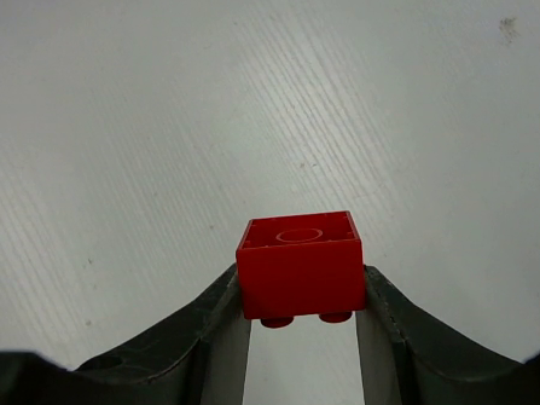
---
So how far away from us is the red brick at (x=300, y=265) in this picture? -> 11.8 cm
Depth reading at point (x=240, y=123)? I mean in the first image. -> 30.3 cm
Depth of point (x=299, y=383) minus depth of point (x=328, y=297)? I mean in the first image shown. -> 15.1 cm
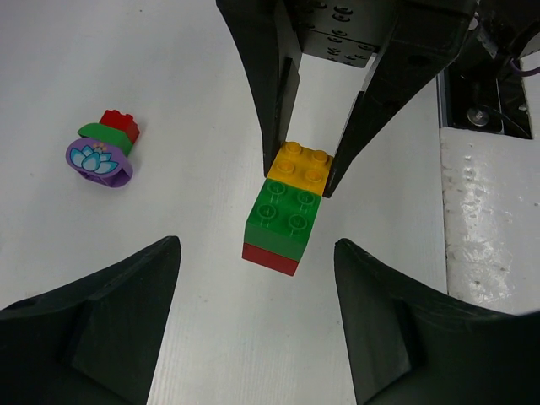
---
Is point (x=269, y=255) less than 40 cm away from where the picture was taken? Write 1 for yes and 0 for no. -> 1
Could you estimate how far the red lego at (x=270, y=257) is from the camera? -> 17.6 cm
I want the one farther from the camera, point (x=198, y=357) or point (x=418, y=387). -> Point (x=198, y=357)
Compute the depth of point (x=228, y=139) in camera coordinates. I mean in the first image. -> 30.1 cm
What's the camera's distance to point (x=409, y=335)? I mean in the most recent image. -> 7.0 cm
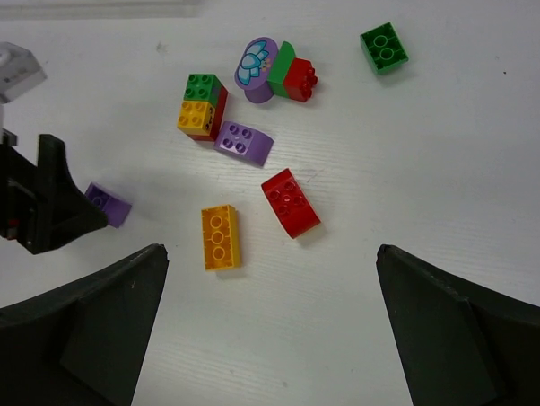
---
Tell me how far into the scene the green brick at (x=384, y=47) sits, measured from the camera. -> 35.0 cm
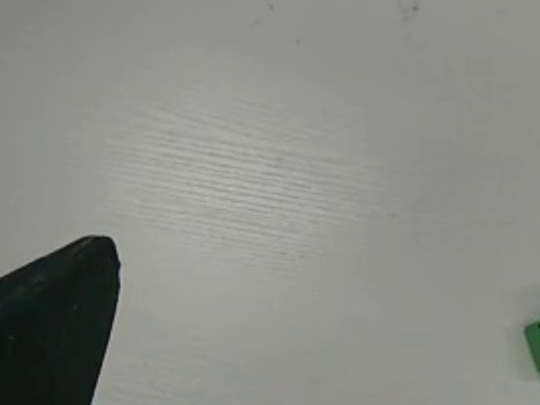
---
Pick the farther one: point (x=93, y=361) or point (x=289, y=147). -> Point (x=289, y=147)
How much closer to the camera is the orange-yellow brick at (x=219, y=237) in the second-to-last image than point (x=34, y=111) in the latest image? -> 12.2 cm
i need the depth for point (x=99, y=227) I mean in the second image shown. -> 35.6 cm
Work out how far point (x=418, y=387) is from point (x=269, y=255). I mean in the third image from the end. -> 11.0 cm
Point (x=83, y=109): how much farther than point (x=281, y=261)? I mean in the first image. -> 18.5 cm
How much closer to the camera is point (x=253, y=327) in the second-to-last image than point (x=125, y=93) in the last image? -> 14.3 cm
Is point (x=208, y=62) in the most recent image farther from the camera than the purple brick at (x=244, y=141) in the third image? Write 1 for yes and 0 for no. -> 1
